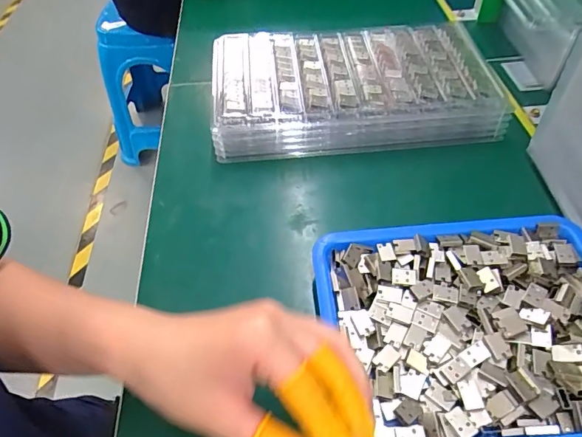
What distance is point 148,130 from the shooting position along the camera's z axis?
1.45 metres

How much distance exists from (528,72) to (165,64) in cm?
106.5

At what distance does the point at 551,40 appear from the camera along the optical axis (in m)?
0.47

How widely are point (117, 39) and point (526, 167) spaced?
1215 mm

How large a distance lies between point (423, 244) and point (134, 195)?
1304 mm

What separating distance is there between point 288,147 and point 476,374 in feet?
0.89

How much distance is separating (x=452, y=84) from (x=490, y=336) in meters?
0.27

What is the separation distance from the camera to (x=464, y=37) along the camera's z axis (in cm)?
50.9

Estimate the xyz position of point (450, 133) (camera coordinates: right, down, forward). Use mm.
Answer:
(162, -86, 453)

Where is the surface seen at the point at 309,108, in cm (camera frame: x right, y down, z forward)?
(1.8, -11.0, 44.6)

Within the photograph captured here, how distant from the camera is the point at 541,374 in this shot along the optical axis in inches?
11.38

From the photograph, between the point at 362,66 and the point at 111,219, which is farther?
the point at 111,219

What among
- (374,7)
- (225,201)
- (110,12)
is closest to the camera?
(225,201)

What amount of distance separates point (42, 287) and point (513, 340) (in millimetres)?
325

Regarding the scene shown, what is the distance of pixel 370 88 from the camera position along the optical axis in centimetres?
46.5

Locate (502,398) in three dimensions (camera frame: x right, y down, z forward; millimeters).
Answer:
(134, 114, 284)

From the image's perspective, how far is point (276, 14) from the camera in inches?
29.20

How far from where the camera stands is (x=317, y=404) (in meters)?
0.21

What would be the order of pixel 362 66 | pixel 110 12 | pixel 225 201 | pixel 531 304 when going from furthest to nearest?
pixel 110 12
pixel 362 66
pixel 225 201
pixel 531 304

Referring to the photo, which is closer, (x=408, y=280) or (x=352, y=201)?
(x=408, y=280)

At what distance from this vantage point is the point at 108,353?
0.24 metres

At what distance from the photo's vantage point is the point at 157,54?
130.9 centimetres

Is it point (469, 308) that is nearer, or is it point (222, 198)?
point (469, 308)
